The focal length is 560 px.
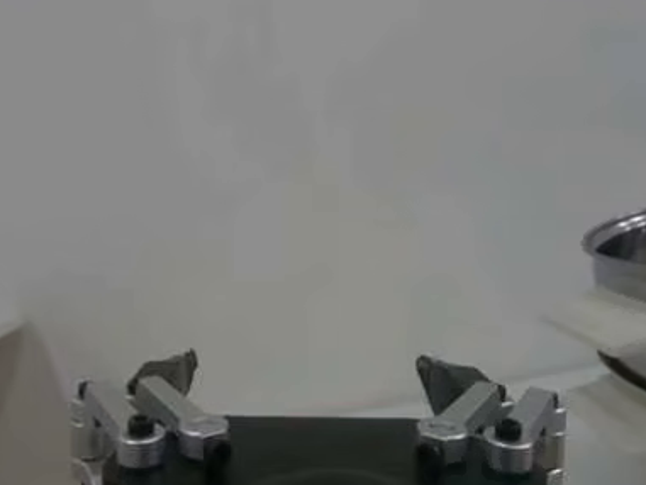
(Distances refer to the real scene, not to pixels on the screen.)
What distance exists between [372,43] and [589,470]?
49.9 centimetres

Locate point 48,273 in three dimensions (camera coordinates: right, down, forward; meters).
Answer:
(-0.353, 0.040, 0.693)

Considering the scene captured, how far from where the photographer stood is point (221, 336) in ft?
2.33

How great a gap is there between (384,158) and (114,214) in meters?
0.34

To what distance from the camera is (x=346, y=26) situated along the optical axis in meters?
0.66

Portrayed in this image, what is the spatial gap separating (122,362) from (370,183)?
1.286 ft

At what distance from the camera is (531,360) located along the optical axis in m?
0.73

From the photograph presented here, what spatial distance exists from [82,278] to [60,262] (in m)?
0.04

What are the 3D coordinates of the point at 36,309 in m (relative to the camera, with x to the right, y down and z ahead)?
(-0.371, 0.087, 0.700)

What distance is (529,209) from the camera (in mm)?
699

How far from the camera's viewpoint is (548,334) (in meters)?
0.72

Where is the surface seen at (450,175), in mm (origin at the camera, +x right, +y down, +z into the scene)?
(154, -82, 690)

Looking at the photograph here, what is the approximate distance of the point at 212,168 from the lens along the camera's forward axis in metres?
0.68

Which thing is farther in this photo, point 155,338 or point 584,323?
point 155,338

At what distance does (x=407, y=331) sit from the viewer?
2.356 ft

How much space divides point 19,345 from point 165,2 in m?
0.47

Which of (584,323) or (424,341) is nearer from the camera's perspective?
(584,323)

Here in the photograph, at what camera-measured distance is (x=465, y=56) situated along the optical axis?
26.37 inches

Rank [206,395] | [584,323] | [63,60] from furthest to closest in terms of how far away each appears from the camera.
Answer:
[206,395], [63,60], [584,323]

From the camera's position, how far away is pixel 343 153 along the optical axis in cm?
68.3

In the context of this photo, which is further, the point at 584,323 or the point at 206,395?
the point at 206,395

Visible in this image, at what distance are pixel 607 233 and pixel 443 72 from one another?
1.040ft

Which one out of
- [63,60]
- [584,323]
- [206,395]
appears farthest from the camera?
[206,395]
